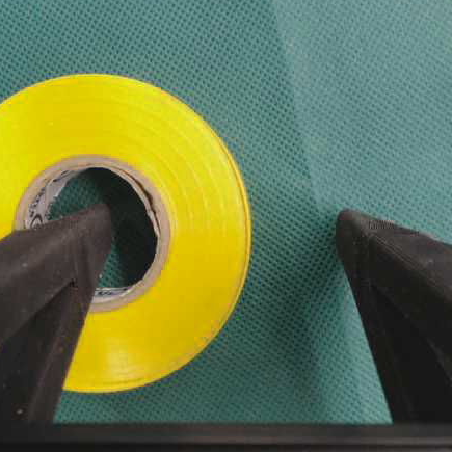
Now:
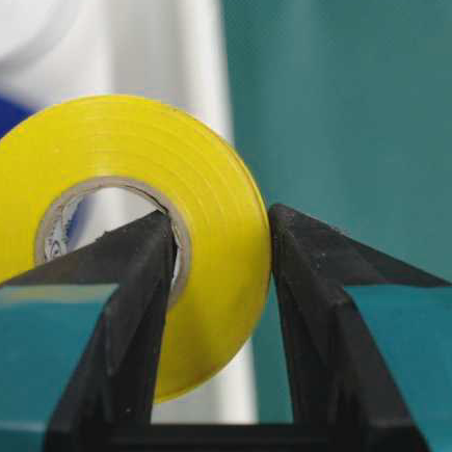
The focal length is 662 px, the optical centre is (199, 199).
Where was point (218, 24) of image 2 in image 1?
out of view
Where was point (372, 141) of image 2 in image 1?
out of view
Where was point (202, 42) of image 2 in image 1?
out of view
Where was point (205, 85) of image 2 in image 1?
out of view
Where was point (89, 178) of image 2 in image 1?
moved
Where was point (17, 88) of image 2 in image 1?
out of view
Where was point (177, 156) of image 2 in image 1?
moved
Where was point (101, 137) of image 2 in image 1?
moved
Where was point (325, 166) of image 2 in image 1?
out of view
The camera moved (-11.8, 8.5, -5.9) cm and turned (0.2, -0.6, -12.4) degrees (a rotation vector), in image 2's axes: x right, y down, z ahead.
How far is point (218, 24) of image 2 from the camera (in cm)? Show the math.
Same point in image 1: out of view, so can't triangulate
Depth ≈ 23.0 cm
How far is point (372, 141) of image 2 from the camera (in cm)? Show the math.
Same point in image 1: out of view, so can't triangulate
Depth ≈ 22.8 cm
